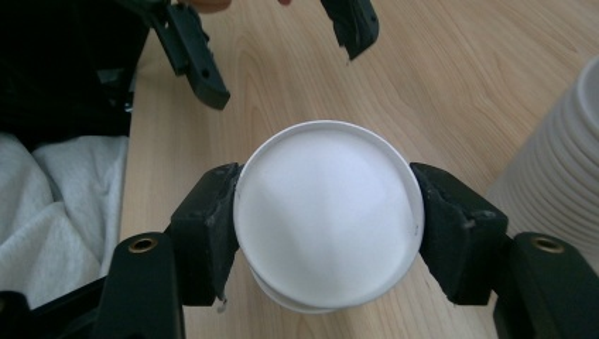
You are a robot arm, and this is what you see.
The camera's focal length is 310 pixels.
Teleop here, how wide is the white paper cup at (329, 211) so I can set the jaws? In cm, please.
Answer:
5.2 centimetres.
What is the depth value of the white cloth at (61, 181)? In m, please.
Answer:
0.269 metres.
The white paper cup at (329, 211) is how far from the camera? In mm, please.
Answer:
87 millimetres.
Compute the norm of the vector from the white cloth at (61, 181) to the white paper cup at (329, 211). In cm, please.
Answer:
28.3 centimetres.
